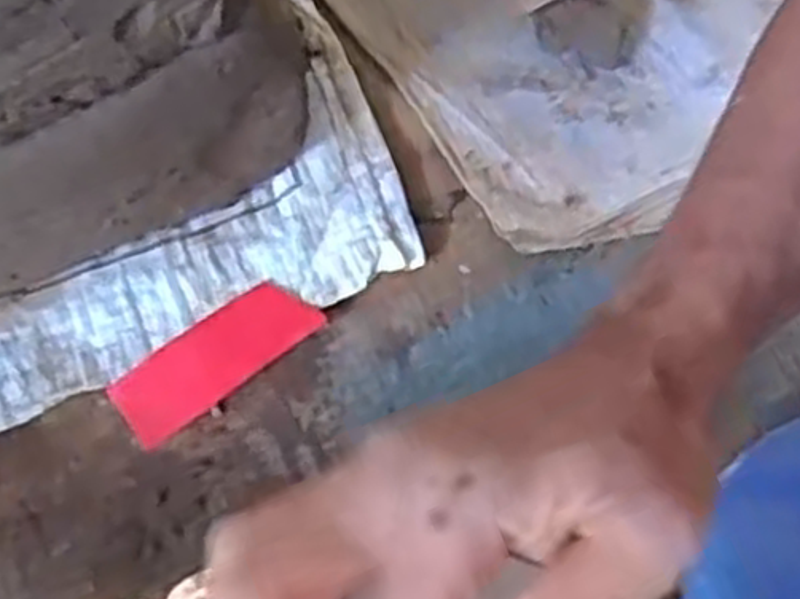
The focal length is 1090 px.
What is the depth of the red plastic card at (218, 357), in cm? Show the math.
Endpoints: (127, 426), (306, 302)
Actual size ≈ 11.7 cm
Size in pixels = √((306 - 127)² + (426 - 302)²) = 218 px
Depth = focal length · actual size / size in pixels = 1090 · 11.7 / 218 = 58.5 cm
